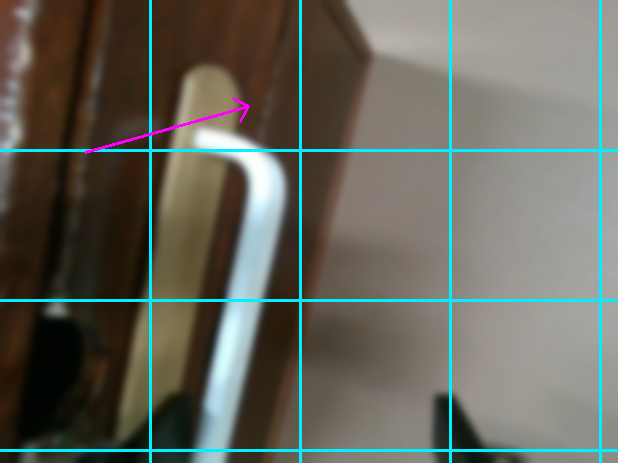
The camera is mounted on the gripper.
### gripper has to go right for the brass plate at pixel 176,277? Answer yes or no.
no

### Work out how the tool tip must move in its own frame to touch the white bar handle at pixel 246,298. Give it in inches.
0.8 inches to the left, then 2.1 inches up, then 1.0 inches back

